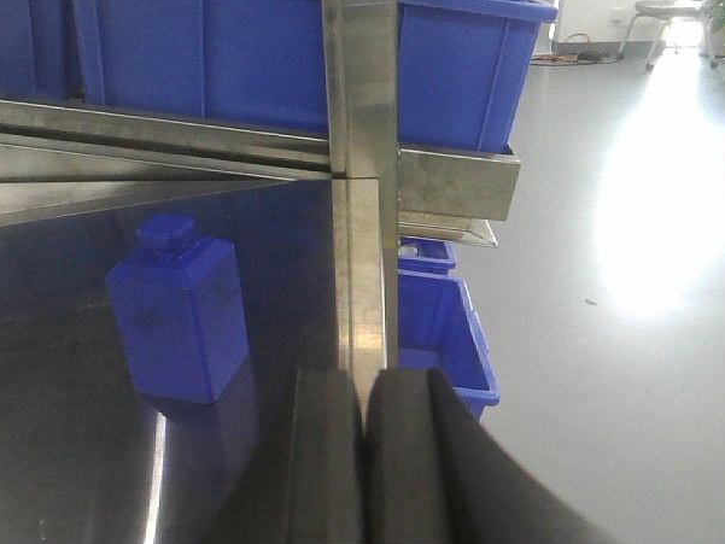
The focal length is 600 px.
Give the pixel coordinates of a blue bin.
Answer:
(444,328)

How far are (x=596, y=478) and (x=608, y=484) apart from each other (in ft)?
0.074

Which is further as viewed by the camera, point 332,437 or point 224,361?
point 224,361

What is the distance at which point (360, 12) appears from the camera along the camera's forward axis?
1.552 feet

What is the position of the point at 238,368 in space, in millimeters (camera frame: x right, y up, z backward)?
(-65, -51, -315)

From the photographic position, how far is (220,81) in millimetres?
576

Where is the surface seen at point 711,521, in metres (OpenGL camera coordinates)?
(0.611, -0.438, -1.064)

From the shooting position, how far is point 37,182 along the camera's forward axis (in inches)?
21.71

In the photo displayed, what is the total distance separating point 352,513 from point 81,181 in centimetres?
56.0

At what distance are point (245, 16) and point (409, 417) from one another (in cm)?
52.8

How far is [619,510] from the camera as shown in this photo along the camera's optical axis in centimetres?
109.0

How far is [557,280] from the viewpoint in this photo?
5.751 feet

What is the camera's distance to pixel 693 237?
6.366 feet

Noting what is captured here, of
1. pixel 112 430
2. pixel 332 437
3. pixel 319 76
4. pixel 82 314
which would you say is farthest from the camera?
pixel 319 76

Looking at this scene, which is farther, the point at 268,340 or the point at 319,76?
the point at 319,76

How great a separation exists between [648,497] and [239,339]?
106.1 centimetres

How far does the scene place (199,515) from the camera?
9.59 inches

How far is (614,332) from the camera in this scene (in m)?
1.534
